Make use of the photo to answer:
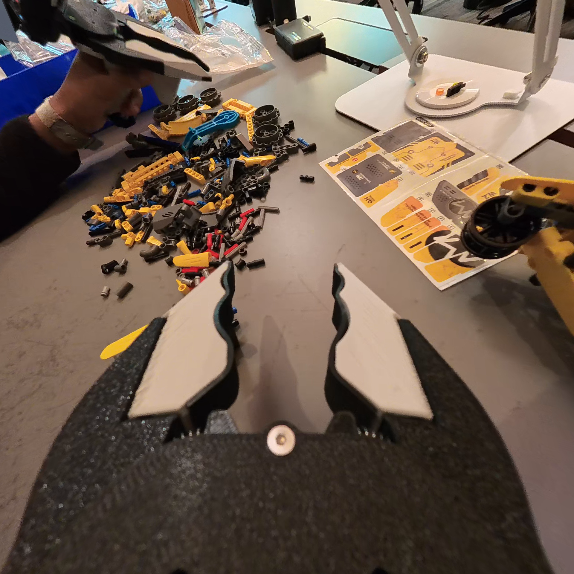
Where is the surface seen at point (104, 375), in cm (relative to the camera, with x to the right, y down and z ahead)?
(-5.4, 2.6, 7.1)

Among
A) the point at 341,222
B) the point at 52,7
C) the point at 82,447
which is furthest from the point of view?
the point at 52,7

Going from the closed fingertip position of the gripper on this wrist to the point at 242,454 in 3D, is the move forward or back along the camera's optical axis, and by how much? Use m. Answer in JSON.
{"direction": "back", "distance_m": 0.103}

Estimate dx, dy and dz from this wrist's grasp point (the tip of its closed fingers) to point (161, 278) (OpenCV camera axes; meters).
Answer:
(-0.122, 0.006, 0.082)

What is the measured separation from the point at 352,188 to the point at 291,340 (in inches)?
6.54

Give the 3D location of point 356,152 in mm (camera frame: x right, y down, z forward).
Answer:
(78, -150, 268)

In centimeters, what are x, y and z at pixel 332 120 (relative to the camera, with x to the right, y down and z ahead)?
(5.9, -21.7, 31.3)

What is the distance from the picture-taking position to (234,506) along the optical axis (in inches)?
1.69

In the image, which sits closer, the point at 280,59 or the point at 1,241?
the point at 1,241

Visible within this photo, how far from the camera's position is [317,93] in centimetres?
35.8

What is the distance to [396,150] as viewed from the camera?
254 mm

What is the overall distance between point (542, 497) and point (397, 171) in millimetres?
248

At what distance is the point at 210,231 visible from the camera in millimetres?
249

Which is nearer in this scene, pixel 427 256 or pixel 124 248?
pixel 427 256

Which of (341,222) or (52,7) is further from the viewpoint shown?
(52,7)

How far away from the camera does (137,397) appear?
0.06 metres

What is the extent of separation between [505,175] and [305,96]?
0.956ft

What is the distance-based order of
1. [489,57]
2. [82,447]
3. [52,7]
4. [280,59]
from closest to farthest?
[82,447] < [52,7] < [489,57] < [280,59]

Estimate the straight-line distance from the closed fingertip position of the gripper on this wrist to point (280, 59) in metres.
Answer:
0.51

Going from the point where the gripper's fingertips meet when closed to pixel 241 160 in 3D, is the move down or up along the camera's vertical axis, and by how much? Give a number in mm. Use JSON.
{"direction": "up", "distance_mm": 128}

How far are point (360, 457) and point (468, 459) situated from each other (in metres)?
0.03

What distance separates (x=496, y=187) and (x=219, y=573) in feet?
0.93

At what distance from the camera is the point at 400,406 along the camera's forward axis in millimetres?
63

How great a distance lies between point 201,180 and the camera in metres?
0.29

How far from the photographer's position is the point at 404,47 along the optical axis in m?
0.28

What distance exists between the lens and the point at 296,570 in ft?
0.12

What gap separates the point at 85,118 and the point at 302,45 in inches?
14.52
